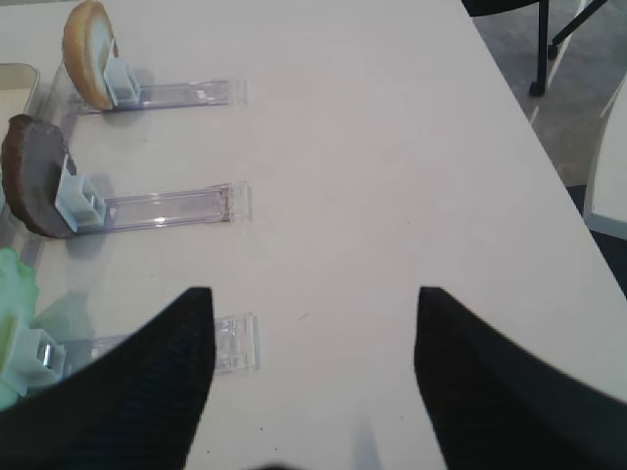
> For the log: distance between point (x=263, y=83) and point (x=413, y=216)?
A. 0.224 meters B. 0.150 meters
A
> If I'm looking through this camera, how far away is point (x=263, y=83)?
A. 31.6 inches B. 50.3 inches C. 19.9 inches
C
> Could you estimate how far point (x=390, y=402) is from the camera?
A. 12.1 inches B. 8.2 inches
A
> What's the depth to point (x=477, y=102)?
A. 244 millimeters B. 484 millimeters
B
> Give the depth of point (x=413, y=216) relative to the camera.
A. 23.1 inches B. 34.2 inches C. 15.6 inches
C
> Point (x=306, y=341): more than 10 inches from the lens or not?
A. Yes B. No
A
